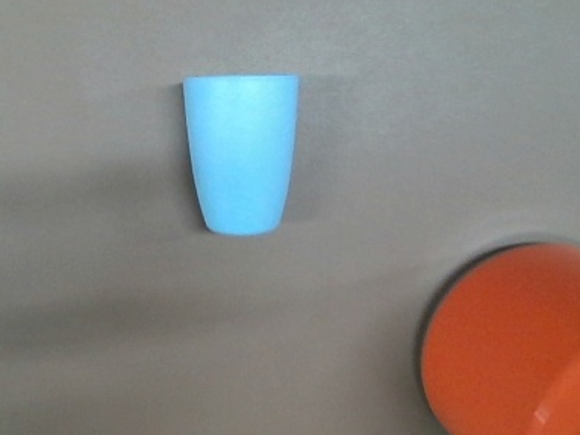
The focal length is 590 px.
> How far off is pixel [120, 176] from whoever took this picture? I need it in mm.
approximately 439 millimeters
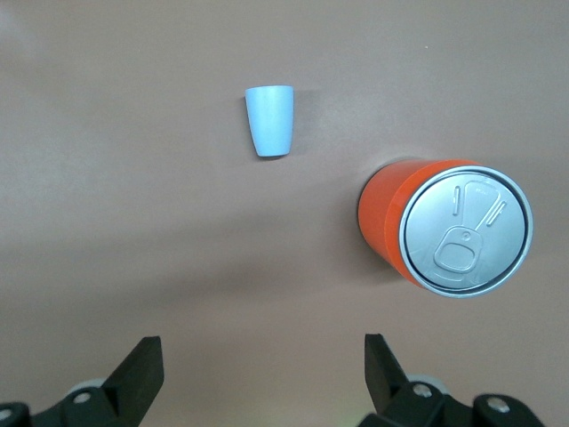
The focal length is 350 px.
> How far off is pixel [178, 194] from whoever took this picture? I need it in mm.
approximately 626 millimeters
